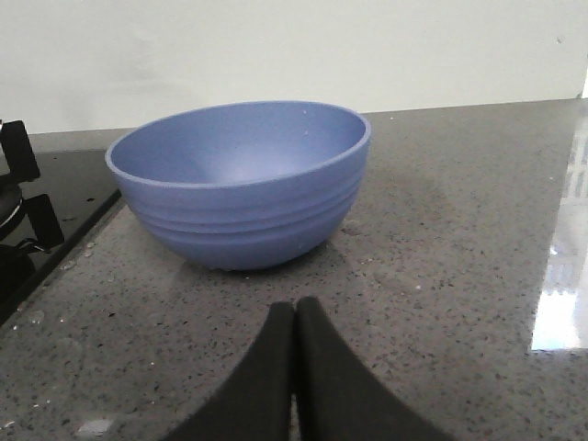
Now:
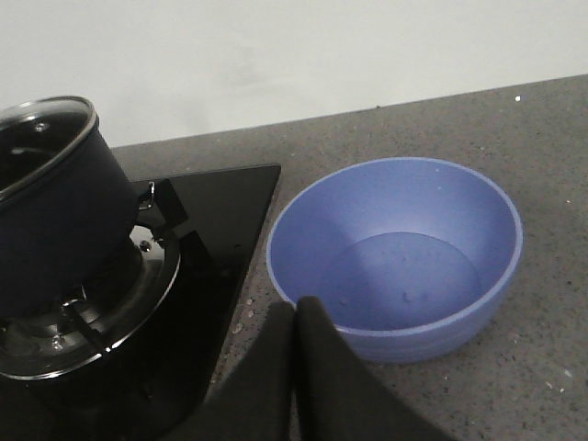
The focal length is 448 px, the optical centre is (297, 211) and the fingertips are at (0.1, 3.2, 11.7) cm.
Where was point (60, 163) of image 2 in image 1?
out of view
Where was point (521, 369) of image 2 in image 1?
[370, 282]
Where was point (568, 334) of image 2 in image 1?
[417, 256]
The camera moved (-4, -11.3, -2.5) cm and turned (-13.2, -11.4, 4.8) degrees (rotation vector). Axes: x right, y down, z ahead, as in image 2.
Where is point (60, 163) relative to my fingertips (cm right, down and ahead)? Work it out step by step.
In image 1: out of view, so can't triangulate
Depth by eye ≈ 28.3 cm
Right of the camera ≈ -14.8 cm
Down from the camera ≈ -2.9 cm
Offset = (right, down, depth) - fingertips = (-14.8, -2.9, 28.3) - (0.1, 3.2, 11.7) = (-14.9, -6.1, 16.6) cm
If I closed now, would that point be between the fingertips? no
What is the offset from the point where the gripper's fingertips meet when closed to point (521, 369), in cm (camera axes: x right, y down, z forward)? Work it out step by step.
In image 1: (370, 282)
Lens distortion: small
Corrected for the turn = (370, 282) rotated by (13.2, 11.4, -4.8) degrees = (467, 168)
Shift in y = 168 - 369 = -201 px
Pixels from centre = 168 - 211 = -43 px
Depth = (focal length · move down - pixels from centre · move ahead) / shift = (448 · (-11.3) - (-43) · (-2.5)) / (-201) = (-5062.4 - 107.5) / (-201) = -5169.9 / (-201) = 25.7 cm
Right of the camera ≈ 12.7 cm
Down from the camera ≈ 9.0 cm
Offset = (right, down, depth) - fingertips = (12.7, 9.0, 25.7) - (0.1, 3.2, 11.7) = (12.6, 5.8, 14.0) cm
If I closed now, would that point be between the fingertips? no
